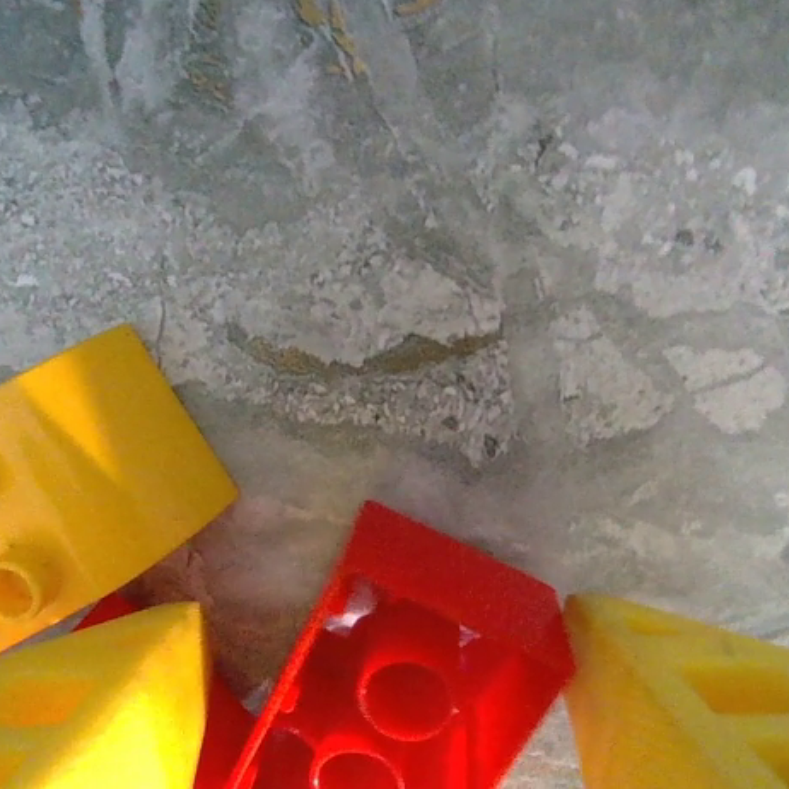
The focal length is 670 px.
If this photo were rotated a quarter turn clockwise, would the red lego at (x=429, y=665) end up above or below the yellow lego at (x=67, y=480)?
Below
Treating the picture as a map oriented with north at the top, which is further south: the yellow lego at (x=67, y=480) or the red lego at (x=429, y=665)?
The red lego
Which is nearer the right edge of the frame, the red lego at (x=429, y=665) or the yellow lego at (x=67, y=480)?
The red lego
